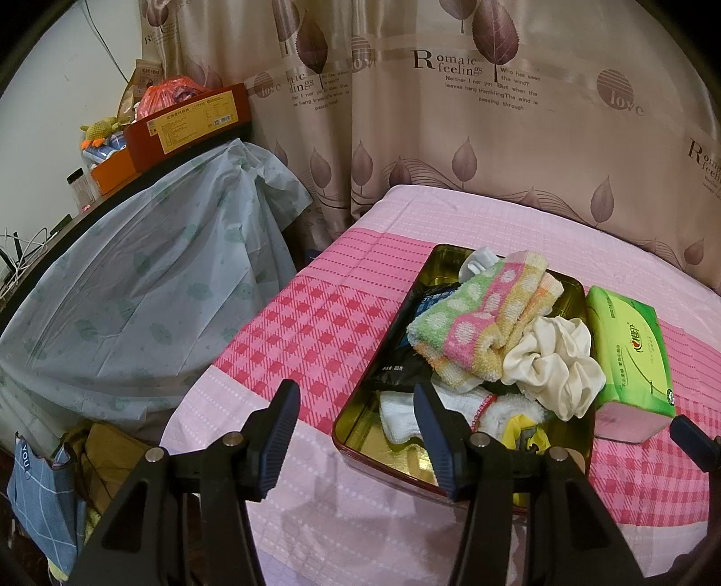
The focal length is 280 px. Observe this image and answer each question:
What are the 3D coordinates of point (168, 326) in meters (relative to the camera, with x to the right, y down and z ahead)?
(-0.459, 0.040, 0.570)

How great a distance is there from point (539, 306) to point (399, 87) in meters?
0.489

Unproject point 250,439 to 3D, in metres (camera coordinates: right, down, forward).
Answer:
(-0.033, 0.041, 0.076)

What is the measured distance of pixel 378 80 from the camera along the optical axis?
37.7 cm

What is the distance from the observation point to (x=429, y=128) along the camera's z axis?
44.6cm

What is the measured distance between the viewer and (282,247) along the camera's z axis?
2.704 ft

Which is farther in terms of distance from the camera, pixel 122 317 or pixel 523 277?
pixel 122 317

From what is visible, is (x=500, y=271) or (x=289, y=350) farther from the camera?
(x=289, y=350)

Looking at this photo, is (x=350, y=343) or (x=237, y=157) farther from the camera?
(x=237, y=157)

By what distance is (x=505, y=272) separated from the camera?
0.194 metres

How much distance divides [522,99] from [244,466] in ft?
1.850

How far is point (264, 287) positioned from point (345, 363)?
581 millimetres

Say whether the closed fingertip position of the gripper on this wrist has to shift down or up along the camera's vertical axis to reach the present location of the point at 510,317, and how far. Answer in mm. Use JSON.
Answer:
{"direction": "up", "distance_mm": 30}

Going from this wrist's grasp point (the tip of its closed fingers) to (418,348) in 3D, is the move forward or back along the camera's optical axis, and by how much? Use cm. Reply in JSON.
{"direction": "forward", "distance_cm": 5.4}

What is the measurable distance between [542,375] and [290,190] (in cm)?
76.9

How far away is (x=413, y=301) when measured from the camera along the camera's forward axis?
25.2cm

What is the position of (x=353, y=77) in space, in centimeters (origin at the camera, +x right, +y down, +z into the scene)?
(-0.3, -40.1, 35.4)

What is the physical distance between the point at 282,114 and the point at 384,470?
0.762 m

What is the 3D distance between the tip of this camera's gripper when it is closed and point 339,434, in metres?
0.061

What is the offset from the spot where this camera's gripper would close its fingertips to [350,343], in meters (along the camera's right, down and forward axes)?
(-0.005, -0.002, 0.140)

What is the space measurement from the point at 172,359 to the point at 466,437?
708mm

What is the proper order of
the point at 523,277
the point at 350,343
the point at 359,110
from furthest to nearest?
the point at 359,110, the point at 350,343, the point at 523,277

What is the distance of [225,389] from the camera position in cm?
24.7

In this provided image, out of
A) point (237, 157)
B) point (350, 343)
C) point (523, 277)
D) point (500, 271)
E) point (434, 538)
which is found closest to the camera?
point (434, 538)

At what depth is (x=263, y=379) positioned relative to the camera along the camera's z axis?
251 millimetres

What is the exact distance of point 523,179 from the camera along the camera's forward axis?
404 millimetres

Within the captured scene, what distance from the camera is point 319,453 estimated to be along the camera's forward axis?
0.195 metres
